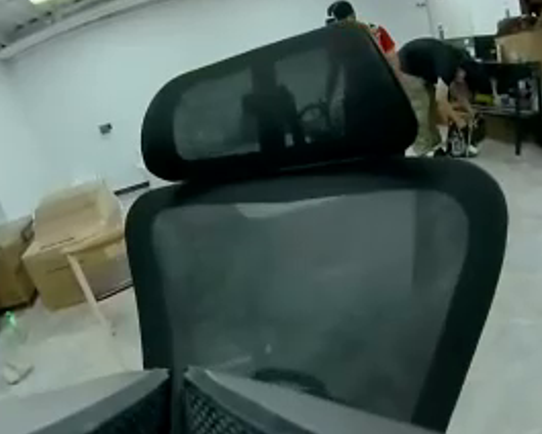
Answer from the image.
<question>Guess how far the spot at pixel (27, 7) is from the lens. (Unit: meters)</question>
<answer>Roughly 2.693 meters from the viewpoint.</answer>
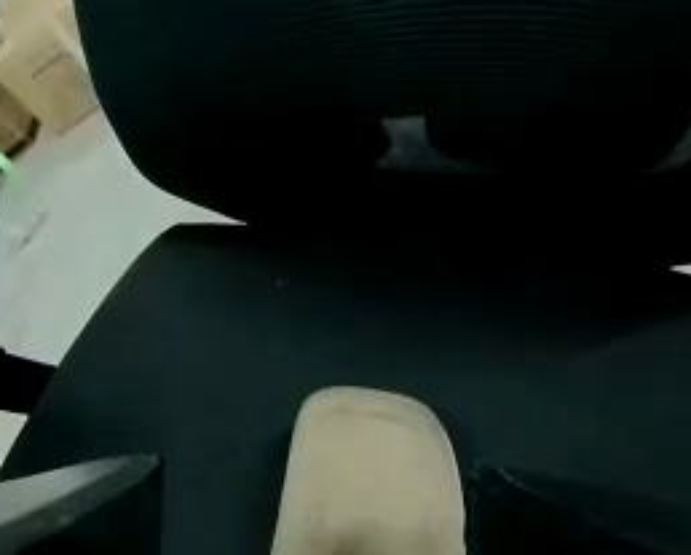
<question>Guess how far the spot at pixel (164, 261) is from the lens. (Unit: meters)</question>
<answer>Roughly 0.325 meters from the viewpoint.</answer>
